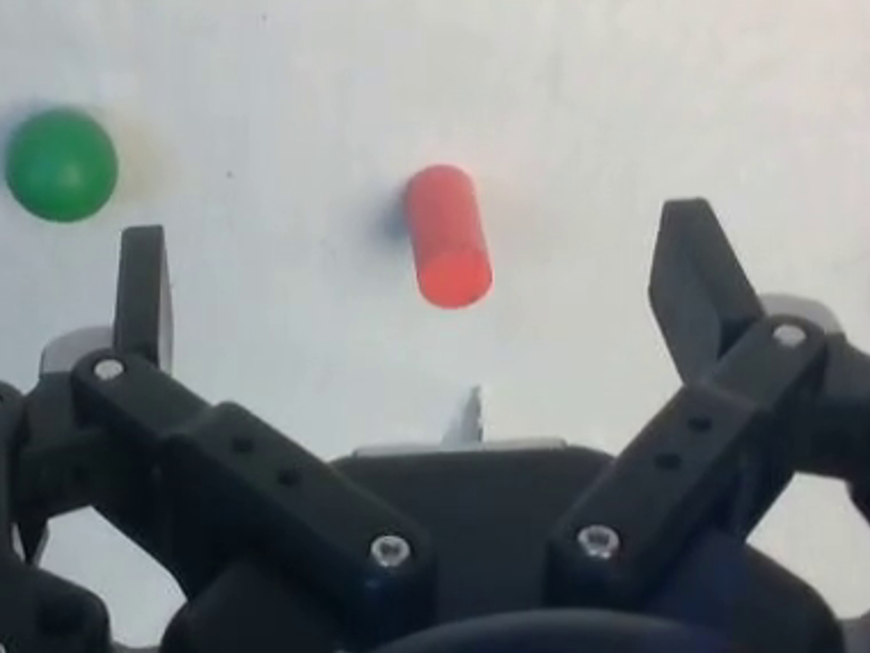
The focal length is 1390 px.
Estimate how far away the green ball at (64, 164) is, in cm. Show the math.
Real size ≈ 4.4 cm
Edge pixels: (11, 191), (112, 141)
Size in the image = √((112 - 11)² + (191 - 141)²) = 113 px
Distance from the camera = focal length · real size / size in the image = 1390 · 4.4 / 113 = 54.1 cm
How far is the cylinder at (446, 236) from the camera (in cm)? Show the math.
Real size ≈ 2.7 cm
Edge pixels: (412, 243), (482, 230)
Size in the image = √((482 - 412)² + (243 - 230)²) = 71 px
Distance from the camera = focal length · real size / size in the image = 1390 · 2.7 / 71 = 52.9 cm
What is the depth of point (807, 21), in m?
0.527
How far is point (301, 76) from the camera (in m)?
0.548
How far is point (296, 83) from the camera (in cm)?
55.0
